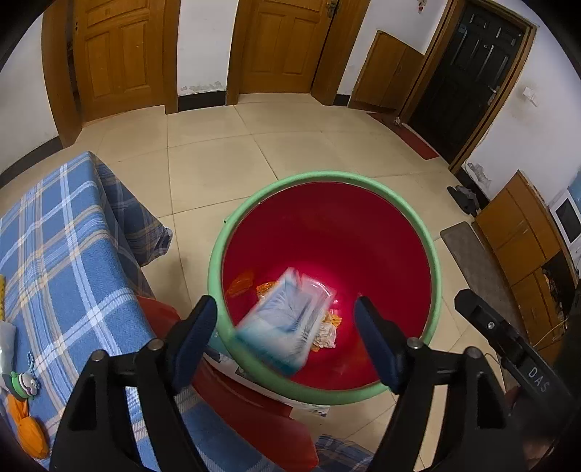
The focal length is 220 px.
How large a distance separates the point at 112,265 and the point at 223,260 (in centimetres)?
9.9

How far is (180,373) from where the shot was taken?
0.06m

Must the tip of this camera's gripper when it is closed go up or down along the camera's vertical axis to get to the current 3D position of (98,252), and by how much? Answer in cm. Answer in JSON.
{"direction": "up", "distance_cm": 2.5}

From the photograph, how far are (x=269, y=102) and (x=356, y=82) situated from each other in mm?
856

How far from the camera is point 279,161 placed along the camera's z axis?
1117 mm

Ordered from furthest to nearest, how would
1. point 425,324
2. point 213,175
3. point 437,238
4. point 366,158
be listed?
1. point 366,158
2. point 437,238
3. point 213,175
4. point 425,324

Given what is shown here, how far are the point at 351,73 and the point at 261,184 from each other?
58.97 inches

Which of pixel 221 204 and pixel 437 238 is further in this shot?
pixel 437 238

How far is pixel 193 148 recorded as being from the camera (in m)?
1.06

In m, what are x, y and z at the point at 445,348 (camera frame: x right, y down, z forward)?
(0.673, 0.462, 0.700)

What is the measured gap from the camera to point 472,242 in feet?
3.74

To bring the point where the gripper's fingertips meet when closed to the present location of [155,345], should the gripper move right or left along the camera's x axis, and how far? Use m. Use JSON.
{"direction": "left", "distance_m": 0.050}

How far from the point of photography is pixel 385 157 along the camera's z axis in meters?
1.42

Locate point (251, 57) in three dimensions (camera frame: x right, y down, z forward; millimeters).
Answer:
(-285, -1431, 1296)

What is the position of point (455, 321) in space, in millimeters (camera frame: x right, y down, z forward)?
(791, 383, 784)

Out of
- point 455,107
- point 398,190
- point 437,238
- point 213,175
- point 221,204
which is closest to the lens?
point 221,204

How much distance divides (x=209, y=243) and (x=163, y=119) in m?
1.08

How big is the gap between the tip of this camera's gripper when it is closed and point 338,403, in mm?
99

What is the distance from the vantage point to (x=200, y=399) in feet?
0.35

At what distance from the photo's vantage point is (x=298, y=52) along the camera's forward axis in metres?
1.41

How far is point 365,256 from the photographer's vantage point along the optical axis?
0.33 m

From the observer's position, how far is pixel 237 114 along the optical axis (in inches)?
52.45

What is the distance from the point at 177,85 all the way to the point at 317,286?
5.019ft

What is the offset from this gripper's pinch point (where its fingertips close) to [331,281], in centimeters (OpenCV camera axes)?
(8.4, 4.5, 29.2)

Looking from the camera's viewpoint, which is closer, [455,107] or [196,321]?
[196,321]

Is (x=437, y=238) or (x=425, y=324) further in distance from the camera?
(x=437, y=238)

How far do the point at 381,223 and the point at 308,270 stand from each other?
185 mm
